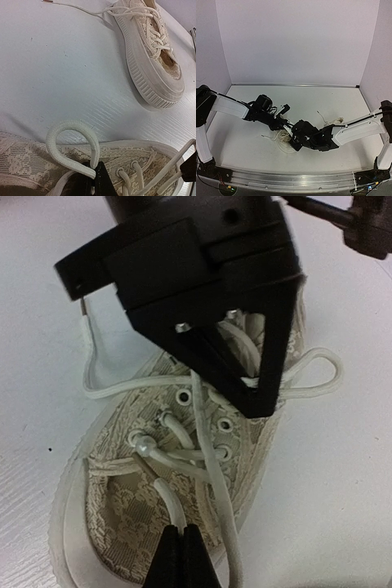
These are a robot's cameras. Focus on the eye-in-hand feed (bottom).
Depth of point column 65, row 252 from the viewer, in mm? 215
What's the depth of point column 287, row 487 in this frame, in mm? 189
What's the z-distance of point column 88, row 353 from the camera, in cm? 18.5
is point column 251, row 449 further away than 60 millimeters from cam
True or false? True.
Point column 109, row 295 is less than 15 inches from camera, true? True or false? True.
